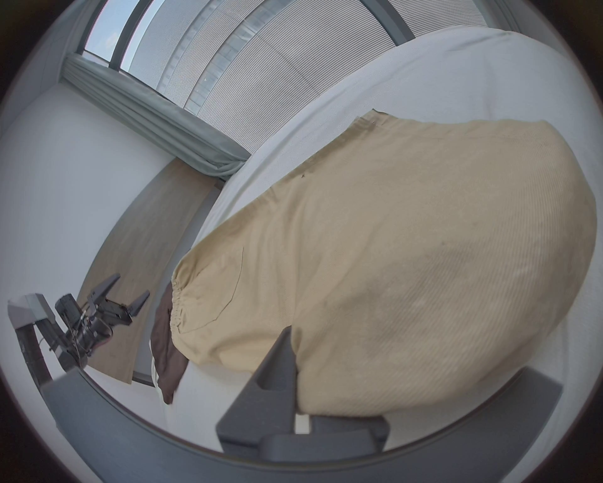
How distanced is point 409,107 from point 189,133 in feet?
4.27

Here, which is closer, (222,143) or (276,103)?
(276,103)

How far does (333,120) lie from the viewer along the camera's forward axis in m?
0.29

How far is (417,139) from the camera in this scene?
0.12 metres

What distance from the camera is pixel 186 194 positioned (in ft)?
3.19

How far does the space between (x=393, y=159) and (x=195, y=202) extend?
121.6 centimetres

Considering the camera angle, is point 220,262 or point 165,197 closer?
point 220,262

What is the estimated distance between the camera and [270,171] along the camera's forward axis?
411mm

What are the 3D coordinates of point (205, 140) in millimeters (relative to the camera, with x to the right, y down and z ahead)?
(-663, -710, 928)

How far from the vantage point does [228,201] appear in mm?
671

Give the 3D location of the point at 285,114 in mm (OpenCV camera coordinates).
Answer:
(-103, -858, 926)

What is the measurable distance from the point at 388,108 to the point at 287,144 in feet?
1.08

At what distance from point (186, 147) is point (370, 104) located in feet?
4.11

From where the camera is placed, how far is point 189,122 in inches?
32.40

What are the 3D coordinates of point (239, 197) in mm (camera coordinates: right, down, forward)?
(-205, -151, 516)

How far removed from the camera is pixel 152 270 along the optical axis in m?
0.68

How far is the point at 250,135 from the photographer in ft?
3.41

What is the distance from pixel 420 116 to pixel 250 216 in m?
0.27

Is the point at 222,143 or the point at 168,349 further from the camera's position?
the point at 222,143

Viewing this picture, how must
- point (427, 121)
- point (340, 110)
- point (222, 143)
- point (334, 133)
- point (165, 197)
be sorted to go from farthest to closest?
1. point (222, 143)
2. point (165, 197)
3. point (340, 110)
4. point (334, 133)
5. point (427, 121)

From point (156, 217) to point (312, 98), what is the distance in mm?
1223

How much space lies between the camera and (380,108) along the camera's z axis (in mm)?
189

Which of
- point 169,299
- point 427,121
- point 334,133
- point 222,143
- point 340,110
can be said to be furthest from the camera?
point 222,143
